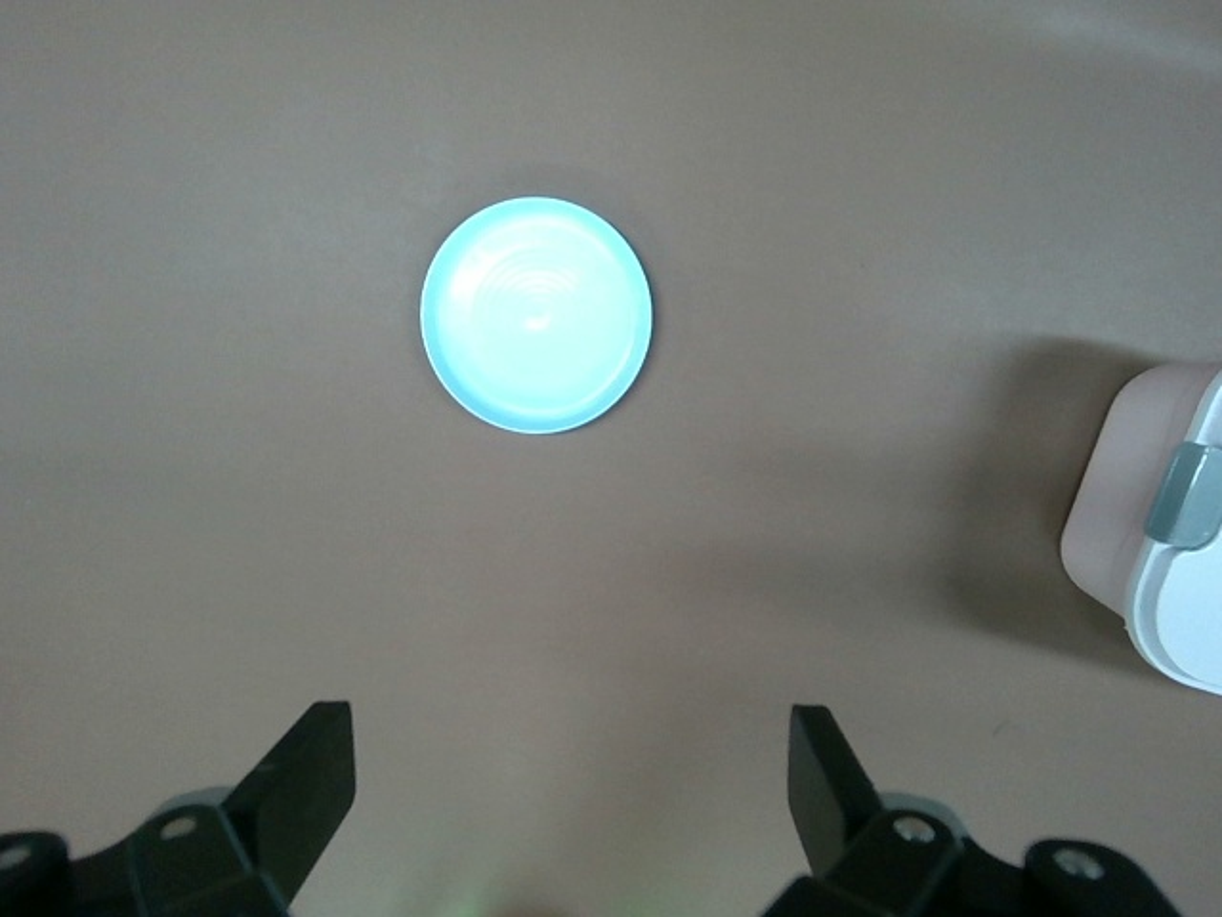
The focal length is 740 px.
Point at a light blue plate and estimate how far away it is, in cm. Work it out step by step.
Location: (537, 316)
Opposite edges: (537, 197), (537, 434)
Span in pixels = 434 - 197 = 237 px
Actual span: about 18.7 cm
Distance = focal length * actual span / span in pixels = 740 * 18.7 / 237 = 58.4 cm
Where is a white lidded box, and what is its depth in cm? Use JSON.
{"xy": [1165, 554], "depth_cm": 46.8}
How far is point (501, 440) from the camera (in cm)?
62.5
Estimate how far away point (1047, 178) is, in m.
0.577
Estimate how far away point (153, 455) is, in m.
0.635
